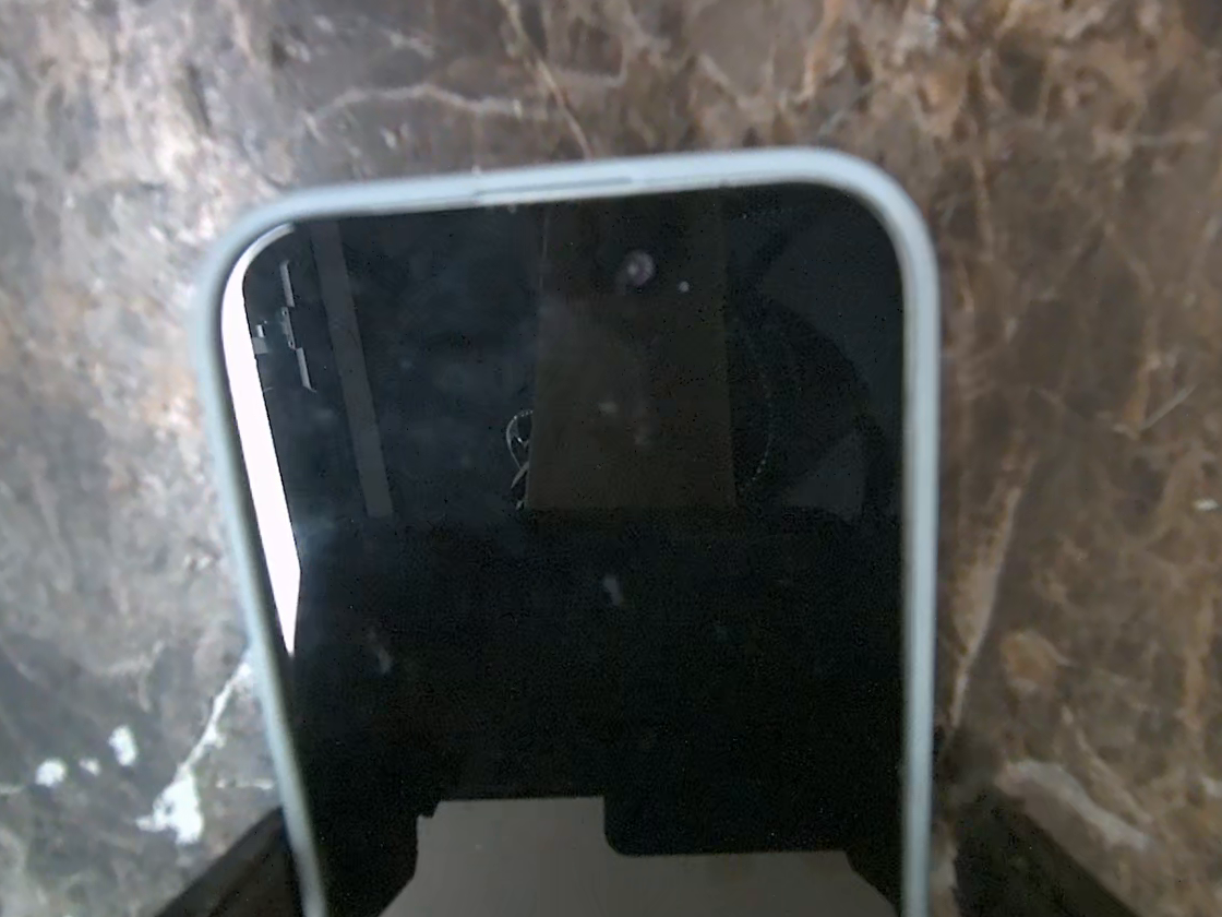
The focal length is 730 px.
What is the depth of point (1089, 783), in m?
0.098
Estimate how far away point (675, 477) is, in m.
0.087
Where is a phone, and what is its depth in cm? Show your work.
Location: (572, 395)
Edges: (246, 615), (932, 615)
Apparent size = 932 - 246 = 686 px
Physical size: about 8.5 cm
Distance from the camera = focal length * physical size / apparent size = 730 * 8.5 / 686 = 9.0 cm
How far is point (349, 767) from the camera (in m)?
0.093
